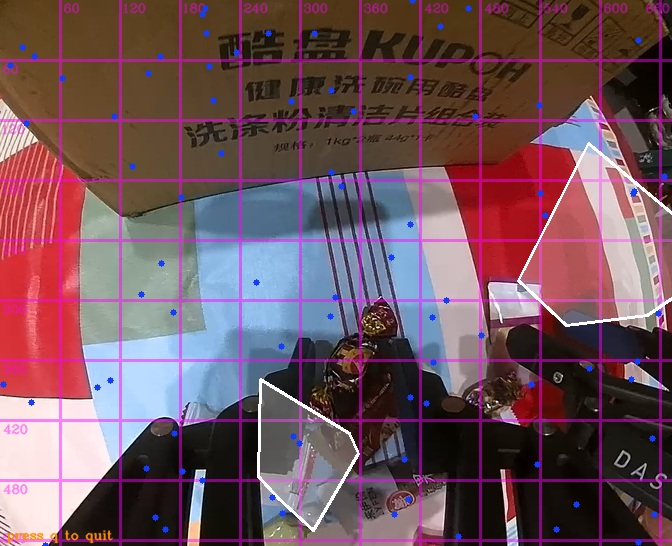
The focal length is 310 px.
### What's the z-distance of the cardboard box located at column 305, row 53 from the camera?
66mm

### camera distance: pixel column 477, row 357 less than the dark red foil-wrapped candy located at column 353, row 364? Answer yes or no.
no

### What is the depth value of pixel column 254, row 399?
82mm

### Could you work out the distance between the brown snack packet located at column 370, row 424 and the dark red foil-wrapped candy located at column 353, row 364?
27mm

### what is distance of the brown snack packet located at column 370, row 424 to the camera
117mm

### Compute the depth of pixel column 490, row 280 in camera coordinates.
161mm

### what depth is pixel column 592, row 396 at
74mm

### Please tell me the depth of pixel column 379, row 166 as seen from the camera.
153mm

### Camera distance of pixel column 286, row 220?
146mm

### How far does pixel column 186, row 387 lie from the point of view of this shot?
123mm

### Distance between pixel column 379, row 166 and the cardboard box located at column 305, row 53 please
92mm

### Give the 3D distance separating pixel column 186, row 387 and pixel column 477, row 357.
148mm

